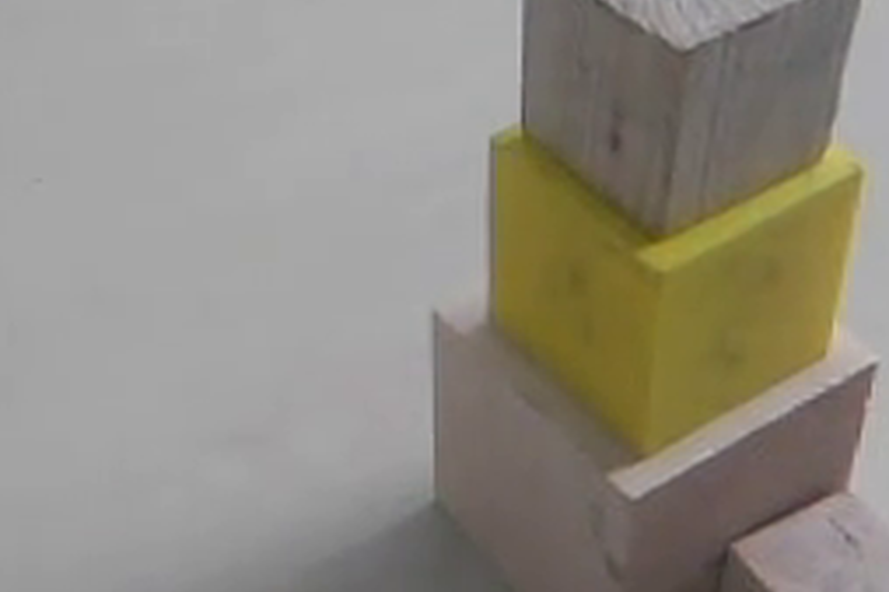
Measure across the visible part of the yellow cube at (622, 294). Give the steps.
Physical span ~ 8.1 cm
Opposite edges: (490, 287), (839, 306)
Apparent span = sqrt((839 - 490)**2 + (306 - 287)**2) = 350 px
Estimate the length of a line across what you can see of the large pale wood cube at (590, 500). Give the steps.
Physical span ~ 9.9 cm
Opposite edges: (434, 490), (784, 513)
Apparent span = sqrt((784 - 434)**2 + (513 - 490)**2) = 351 px
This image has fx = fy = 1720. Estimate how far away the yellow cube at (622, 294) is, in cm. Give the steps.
Distance from the camera = focal length * physical span / apparent span = 1720 * 8.1 / 350 = 39.8 cm
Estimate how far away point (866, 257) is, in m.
0.563
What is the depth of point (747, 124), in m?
0.353
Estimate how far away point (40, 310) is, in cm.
56.9
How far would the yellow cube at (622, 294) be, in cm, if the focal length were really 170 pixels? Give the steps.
Distance from the camera = focal length * physical span / apparent span = 170 * 8.1 / 350 = 3.9 cm
